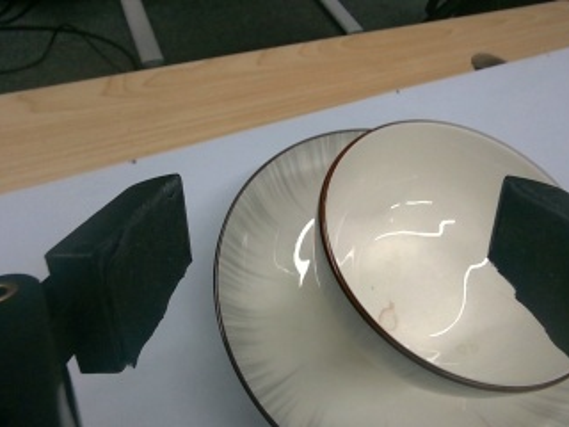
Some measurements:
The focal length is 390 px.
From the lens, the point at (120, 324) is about 71 millimetres away.
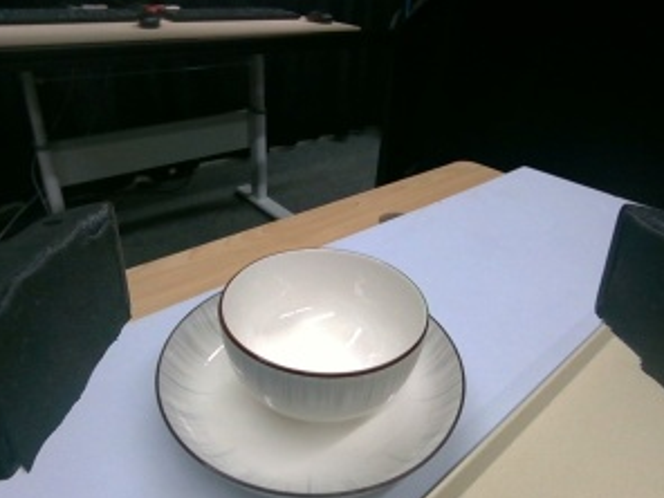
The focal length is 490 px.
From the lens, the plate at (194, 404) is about 282 millimetres away.
